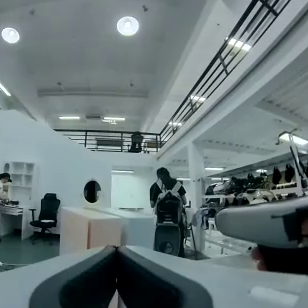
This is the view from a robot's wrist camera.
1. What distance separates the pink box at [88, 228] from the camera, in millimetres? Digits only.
199
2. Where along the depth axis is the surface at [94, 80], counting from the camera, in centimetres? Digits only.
584.9
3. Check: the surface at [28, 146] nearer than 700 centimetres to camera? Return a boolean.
true
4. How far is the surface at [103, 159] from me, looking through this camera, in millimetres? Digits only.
3802
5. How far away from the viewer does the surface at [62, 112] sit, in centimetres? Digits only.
729.2
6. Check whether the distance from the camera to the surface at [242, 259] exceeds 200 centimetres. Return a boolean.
false
